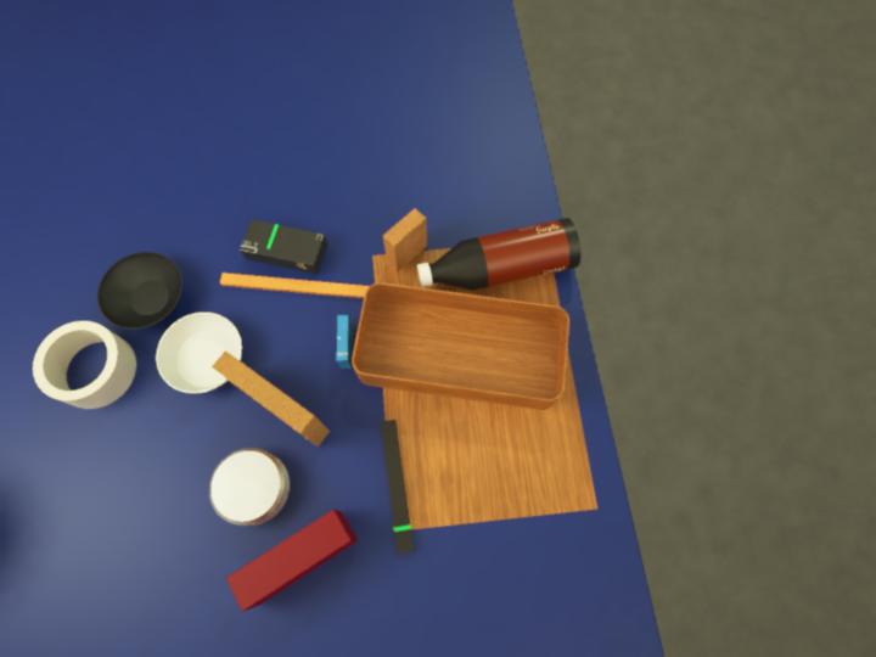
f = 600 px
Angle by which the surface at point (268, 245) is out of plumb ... 90°
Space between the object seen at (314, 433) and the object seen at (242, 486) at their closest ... 1.5 in
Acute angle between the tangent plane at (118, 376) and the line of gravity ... 0°
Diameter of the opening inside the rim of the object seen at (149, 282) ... 4.1 in
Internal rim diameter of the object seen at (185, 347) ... 3.9 in
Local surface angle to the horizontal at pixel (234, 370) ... 0°
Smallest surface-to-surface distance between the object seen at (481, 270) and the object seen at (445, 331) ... 0.4 in
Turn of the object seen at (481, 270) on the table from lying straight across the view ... 14°
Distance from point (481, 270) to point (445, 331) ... 3.6 in
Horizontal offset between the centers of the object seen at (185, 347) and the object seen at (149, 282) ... 4.7 in
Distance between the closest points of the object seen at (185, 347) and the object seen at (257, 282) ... 2.1 in
